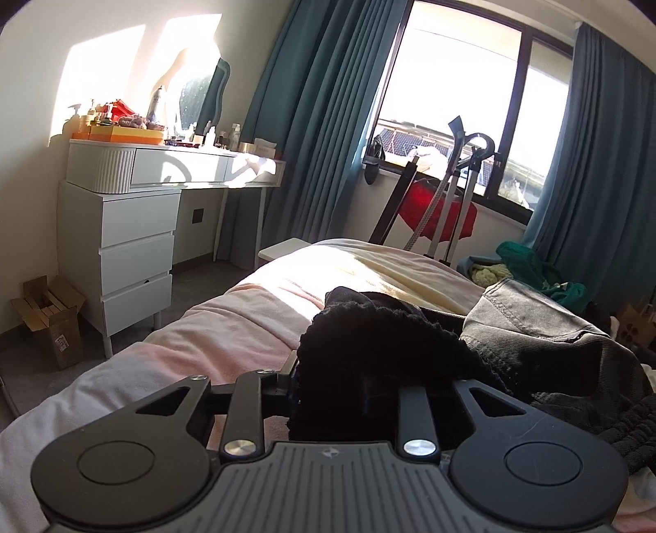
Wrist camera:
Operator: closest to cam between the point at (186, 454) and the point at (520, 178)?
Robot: point at (186, 454)
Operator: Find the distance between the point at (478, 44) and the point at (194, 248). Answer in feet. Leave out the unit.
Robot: 8
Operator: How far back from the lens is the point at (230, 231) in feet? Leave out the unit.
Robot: 7
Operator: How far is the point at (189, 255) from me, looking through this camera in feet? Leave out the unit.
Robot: 6
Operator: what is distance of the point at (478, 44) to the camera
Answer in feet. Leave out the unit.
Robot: 5
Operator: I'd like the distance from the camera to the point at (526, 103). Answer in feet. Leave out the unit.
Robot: 5
